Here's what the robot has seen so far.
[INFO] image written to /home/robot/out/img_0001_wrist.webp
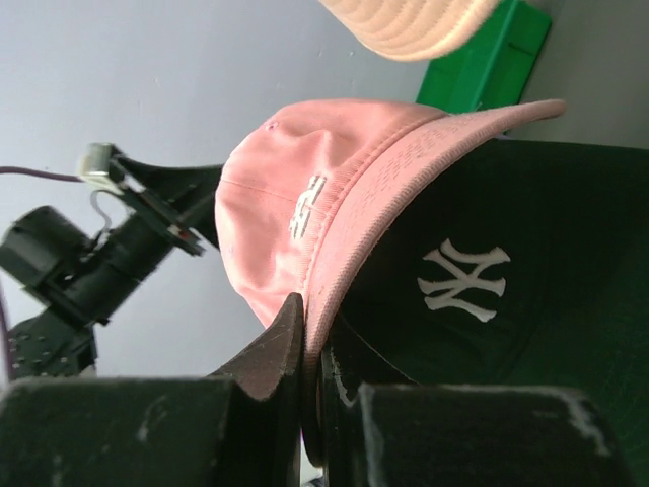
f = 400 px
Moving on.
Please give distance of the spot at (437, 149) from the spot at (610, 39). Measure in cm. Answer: 43 centimetres.
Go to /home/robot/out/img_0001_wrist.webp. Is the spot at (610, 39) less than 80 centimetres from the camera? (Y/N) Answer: Y.
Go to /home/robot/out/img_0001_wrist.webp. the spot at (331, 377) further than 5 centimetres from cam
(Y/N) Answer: Y.
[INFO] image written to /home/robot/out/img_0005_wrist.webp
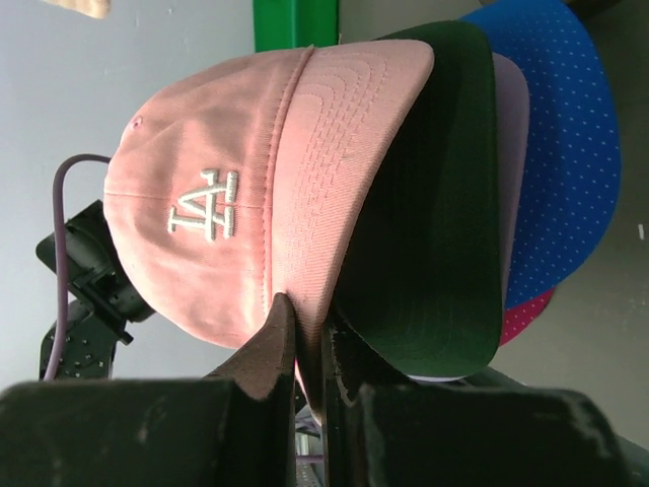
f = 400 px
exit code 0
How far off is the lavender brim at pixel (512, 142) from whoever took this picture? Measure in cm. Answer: 14 centimetres.
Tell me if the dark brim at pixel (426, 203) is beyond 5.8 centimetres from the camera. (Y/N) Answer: Y.
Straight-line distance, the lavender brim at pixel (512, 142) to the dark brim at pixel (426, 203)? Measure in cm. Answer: 4 centimetres.
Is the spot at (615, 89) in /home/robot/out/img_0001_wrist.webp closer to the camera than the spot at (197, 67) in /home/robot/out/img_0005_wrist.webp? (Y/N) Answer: Y.
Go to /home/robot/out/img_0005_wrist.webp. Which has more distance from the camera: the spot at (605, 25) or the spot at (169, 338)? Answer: The spot at (169, 338).
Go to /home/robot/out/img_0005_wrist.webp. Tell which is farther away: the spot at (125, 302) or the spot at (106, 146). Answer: The spot at (106, 146).
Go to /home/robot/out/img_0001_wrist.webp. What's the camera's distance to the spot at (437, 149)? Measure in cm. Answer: 10 centimetres.
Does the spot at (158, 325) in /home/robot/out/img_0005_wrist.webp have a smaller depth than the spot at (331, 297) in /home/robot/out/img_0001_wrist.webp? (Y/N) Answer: N.
